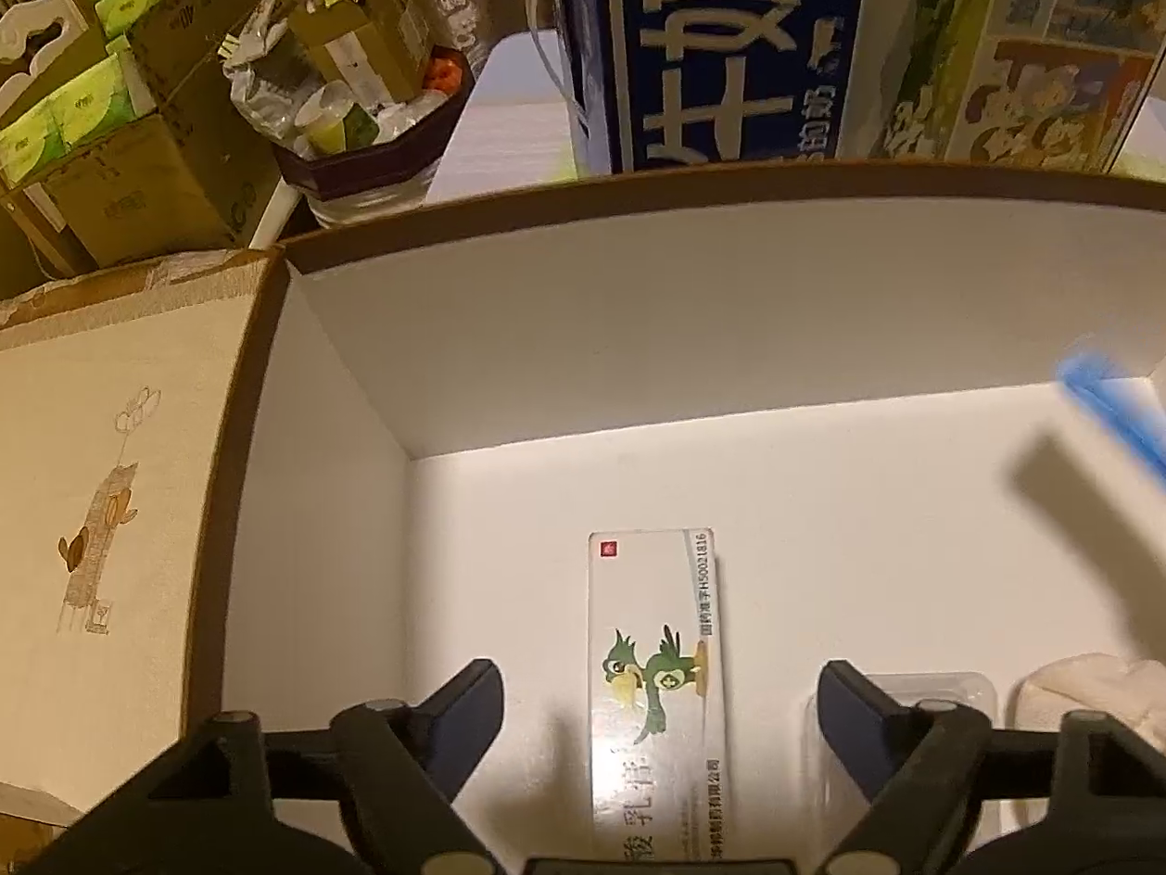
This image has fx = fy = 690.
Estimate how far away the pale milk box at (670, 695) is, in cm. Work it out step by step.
Physical span ≈ 3.8 cm
Opposite edges: (589, 698), (722, 694)
Span in the image = √((722 − 589)² + (698 − 694)²) = 133 px
Distance = focal length × physical span / span in the image = 690 × 3.8 / 133 = 19.7 cm
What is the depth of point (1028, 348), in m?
0.240
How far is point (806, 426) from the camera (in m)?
0.259
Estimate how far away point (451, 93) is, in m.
0.789
